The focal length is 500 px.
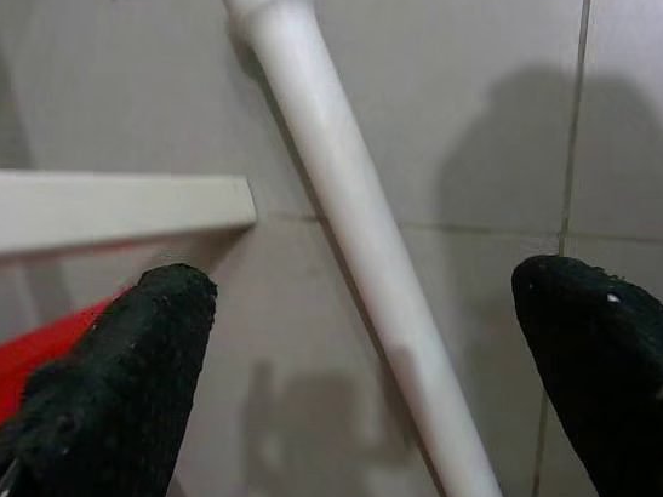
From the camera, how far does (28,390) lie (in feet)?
0.199

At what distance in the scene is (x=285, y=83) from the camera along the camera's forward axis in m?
0.283

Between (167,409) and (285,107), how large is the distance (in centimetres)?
24.0

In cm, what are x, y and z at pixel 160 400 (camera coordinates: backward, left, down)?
(-7.1, 2.4, 2.2)

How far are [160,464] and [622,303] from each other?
7.1cm

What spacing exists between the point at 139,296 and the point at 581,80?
0.271 m

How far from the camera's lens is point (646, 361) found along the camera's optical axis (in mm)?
64

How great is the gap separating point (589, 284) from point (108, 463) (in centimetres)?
7.3

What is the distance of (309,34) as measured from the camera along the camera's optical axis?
10.96 inches

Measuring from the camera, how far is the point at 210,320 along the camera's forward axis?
98 mm

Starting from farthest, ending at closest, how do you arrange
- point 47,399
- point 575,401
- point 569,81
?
point 569,81 > point 575,401 > point 47,399

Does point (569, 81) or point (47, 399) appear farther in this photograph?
point (569, 81)

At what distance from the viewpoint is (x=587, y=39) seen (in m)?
0.265

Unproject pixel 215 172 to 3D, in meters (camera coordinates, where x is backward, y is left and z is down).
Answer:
(-0.342, 0.080, -0.052)

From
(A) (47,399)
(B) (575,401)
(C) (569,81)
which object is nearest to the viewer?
(A) (47,399)

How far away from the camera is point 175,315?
0.079m

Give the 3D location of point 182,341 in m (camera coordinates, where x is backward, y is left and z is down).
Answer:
(-0.080, 0.024, 0.015)

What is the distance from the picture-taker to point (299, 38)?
10.90 inches

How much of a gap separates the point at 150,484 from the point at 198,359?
2.4 centimetres

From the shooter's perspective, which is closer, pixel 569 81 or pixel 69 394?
pixel 69 394

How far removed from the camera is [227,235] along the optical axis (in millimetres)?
353
